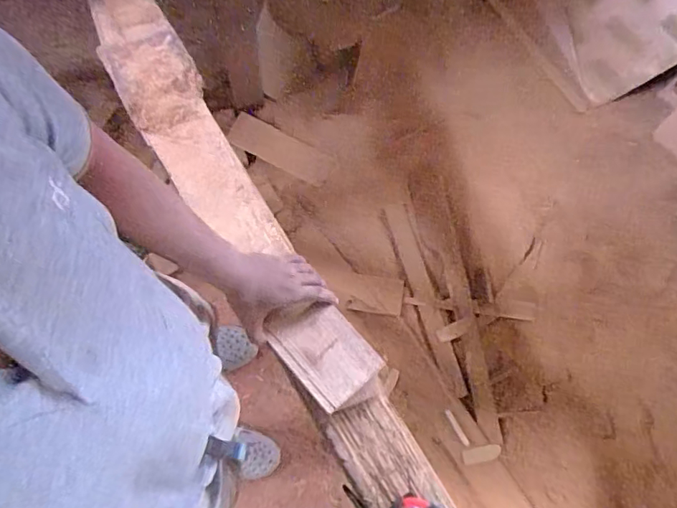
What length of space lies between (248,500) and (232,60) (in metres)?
1.36

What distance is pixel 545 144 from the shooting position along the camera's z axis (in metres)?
1.76

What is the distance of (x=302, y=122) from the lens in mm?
1764

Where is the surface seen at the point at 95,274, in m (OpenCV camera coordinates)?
(-0.159, 0.013, 0.333)

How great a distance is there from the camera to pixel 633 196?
65.58 inches

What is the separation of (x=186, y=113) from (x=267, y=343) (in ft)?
1.50

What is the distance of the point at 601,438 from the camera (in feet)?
4.91

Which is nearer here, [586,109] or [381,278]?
[381,278]

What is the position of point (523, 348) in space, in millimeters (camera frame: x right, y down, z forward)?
(564, 287, 1554)

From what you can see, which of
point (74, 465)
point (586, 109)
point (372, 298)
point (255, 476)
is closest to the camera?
point (74, 465)

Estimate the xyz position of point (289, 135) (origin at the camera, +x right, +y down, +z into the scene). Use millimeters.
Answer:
(-168, -404, 1751)

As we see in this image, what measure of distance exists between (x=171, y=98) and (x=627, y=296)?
1418 mm

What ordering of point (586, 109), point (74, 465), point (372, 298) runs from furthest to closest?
1. point (586, 109)
2. point (372, 298)
3. point (74, 465)

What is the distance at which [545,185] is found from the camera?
1.70 meters

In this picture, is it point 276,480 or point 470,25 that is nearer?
point 276,480

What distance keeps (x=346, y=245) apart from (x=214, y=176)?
80.8cm

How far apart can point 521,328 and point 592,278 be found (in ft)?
0.94

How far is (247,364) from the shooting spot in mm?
1556

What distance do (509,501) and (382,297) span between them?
0.68 meters

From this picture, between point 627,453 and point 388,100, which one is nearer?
point 627,453

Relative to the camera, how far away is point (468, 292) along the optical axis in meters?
1.61

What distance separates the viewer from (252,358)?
155.5 centimetres

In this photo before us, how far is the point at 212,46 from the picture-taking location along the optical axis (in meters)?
1.64
